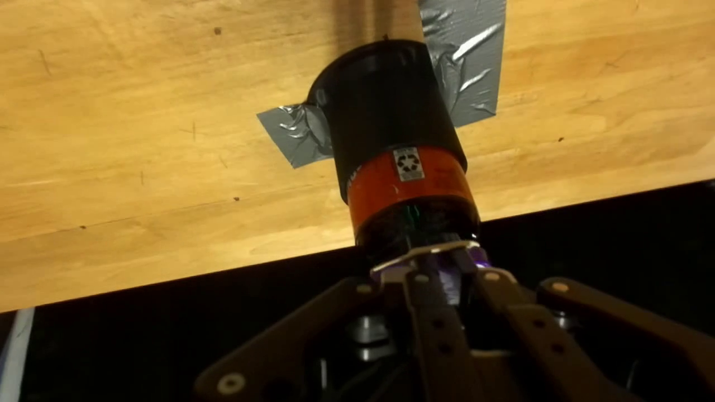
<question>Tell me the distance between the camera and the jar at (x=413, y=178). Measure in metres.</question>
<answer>About 0.212 meters.</answer>
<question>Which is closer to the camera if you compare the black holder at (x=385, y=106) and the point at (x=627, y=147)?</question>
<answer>The black holder at (x=385, y=106).</answer>
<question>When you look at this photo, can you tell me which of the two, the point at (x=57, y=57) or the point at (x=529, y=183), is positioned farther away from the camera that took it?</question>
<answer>The point at (x=529, y=183) is further.</answer>
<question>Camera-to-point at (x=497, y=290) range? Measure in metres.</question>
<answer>It's about 0.120 meters away.</answer>
